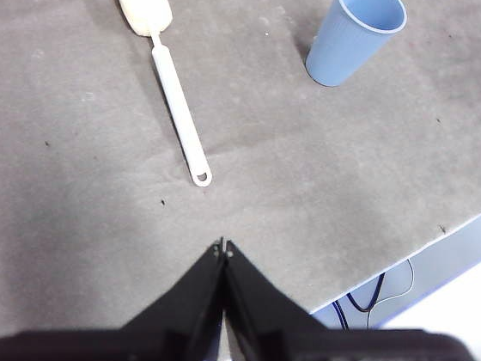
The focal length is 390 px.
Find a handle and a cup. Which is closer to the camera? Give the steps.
Handle: at (202, 176), depth ≈ 40.1 cm
Cup: at (366, 15), depth ≈ 46.5 cm
Depths: 40.1 < 46.5
Closer: handle
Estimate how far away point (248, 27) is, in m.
0.514
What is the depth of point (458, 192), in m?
0.482
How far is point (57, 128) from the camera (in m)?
0.383
